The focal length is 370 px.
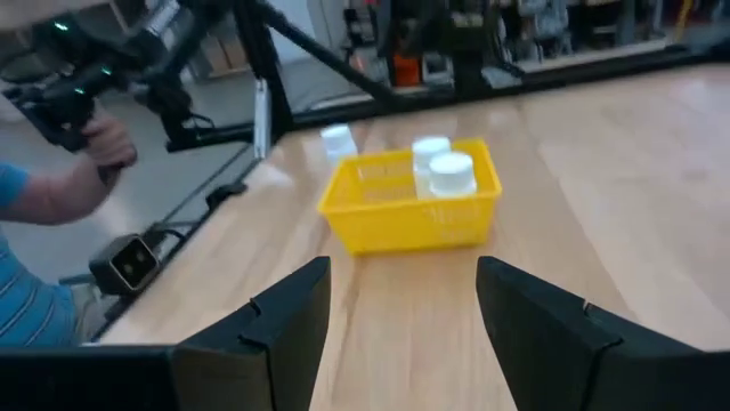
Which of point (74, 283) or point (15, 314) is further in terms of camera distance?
point (74, 283)

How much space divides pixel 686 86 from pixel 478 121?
0.926 ft

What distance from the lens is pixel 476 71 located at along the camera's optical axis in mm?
626

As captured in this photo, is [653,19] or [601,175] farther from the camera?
[653,19]

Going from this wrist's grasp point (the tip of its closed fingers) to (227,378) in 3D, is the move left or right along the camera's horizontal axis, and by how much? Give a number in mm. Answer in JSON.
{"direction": "left", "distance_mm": 28}

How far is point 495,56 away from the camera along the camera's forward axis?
0.631 metres

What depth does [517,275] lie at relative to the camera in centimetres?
8.9

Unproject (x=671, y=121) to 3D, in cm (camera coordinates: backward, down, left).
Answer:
(-43.7, -10.2, -36.3)

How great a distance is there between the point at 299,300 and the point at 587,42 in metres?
2.614

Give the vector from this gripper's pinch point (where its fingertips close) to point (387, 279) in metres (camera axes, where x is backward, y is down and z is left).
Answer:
(-0.206, 0.043, -0.007)

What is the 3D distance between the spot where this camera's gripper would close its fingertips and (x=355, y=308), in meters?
0.197

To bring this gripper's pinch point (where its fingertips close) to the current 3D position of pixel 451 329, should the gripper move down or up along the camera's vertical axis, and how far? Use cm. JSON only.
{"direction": "down", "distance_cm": 6.7}

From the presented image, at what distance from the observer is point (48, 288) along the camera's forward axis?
78.2cm

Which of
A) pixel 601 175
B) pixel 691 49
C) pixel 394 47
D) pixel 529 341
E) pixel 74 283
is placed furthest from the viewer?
pixel 74 283

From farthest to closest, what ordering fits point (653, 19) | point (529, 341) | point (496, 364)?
1. point (653, 19)
2. point (496, 364)
3. point (529, 341)

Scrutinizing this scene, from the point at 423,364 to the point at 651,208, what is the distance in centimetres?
24.5

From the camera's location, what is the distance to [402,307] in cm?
28.5

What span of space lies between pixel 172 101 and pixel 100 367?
826 millimetres

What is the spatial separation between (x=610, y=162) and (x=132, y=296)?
0.513 m

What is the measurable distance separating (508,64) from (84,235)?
2837 millimetres

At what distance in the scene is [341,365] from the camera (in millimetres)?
253

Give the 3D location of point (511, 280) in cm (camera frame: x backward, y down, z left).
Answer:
(-8.6, 1.7, -3.4)

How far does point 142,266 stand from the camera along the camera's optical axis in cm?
37.9

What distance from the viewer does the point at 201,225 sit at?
18.87 inches

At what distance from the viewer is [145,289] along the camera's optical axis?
0.380 meters

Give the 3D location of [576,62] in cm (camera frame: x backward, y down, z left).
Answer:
(-65.4, -25.8, -37.4)

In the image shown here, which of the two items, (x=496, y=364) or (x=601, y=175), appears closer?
(x=496, y=364)
